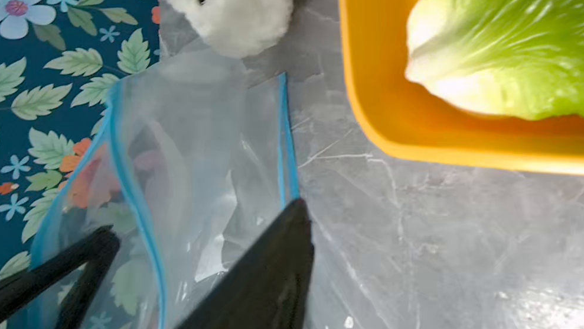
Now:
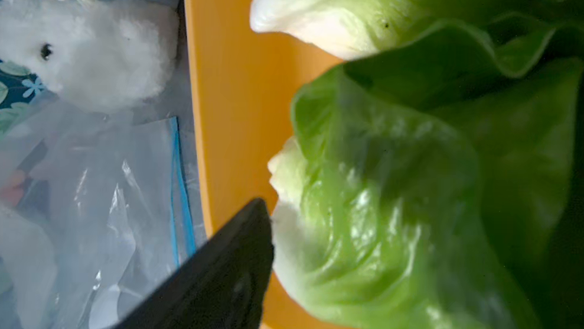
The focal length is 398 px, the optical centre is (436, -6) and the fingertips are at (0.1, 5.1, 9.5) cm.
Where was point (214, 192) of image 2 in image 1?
[356, 68]
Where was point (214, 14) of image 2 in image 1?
out of view
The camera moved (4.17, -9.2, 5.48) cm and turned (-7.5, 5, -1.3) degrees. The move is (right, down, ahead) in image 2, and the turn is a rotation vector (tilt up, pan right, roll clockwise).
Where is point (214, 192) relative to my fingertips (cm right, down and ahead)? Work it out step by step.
In image 1: (356, 68)
Lens distortion: small
With the camera's turn undone = (356, 68) rotated by (7.5, -5, 1.3) degrees = (320, 14)
Shift in y = 14 − 192 = -178 px
Pixels from centre = 14 − (-6) = 20 px
Depth = (focal length × move down − pixels from centre × move ahead) / shift = (398 × (-9.2) − 20 × 5.48) / (-178) = (-3661.6 − 109.6) / (-178) = -3771.2 / (-178) = 21.2 cm
Right of the camera ≈ -11.9 cm
Down from the camera ≈ 9.9 cm
From the fingertips = (right, down, depth) − fingertips = (-11.9, 9.9, 21.2) − (0.1, 5.1, 9.5) = (-12.0, 4.8, 11.7) cm
Between the fingers? no
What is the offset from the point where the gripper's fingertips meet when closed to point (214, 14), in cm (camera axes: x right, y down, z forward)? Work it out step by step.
In image 1: out of view, so can't triangulate
Depth ≈ 22.3 cm
Right of the camera ≈ -12.6 cm
Down from the camera ≈ 1.0 cm
From the fingertips = (right, down, depth) − fingertips = (-12.6, 1.0, 22.3) − (0.1, 5.1, 9.5) = (-12.7, -4.1, 12.8) cm
Between the fingers? no
